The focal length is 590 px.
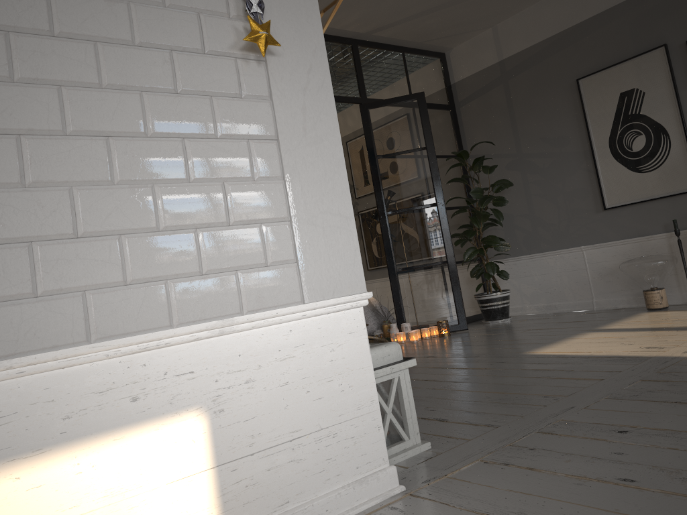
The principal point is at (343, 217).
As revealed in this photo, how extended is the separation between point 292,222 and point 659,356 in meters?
2.31

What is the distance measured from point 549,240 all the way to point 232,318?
4907mm

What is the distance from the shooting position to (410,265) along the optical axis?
18.5ft

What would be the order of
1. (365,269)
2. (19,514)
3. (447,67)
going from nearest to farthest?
1. (19,514)
2. (447,67)
3. (365,269)

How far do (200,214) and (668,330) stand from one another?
3.35 meters

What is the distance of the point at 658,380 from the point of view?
2548 millimetres

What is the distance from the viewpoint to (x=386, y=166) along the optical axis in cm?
574

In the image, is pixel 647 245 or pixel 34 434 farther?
pixel 647 245

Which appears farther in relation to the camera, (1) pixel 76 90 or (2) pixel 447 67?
(2) pixel 447 67

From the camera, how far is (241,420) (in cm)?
152

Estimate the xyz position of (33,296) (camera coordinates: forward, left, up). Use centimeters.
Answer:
(127, 66, -17)

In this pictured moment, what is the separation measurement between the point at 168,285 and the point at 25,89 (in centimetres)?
55

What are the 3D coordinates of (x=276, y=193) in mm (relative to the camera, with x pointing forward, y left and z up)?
(1677, 190, 66)

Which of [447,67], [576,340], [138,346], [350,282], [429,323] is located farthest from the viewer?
[447,67]

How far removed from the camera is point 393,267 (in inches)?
222

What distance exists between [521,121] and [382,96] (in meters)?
1.43

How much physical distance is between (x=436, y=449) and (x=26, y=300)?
57.8 inches

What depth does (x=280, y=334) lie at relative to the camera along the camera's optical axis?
1.63m

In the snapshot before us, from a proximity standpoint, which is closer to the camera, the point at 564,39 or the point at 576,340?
the point at 576,340

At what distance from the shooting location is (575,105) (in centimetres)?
555

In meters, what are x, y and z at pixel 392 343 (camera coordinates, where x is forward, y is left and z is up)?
(2.16, -0.18, -0.46)

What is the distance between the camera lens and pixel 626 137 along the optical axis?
5.17 m

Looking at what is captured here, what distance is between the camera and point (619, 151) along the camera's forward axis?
5.23 meters
